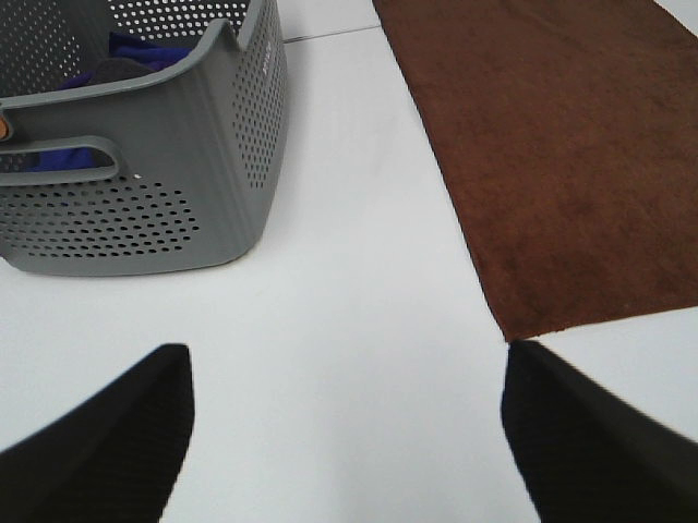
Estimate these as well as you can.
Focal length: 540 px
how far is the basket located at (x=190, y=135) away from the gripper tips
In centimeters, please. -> 27.4
